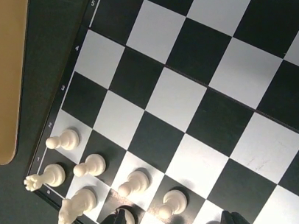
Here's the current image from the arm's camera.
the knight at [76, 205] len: 3.1 centimetres
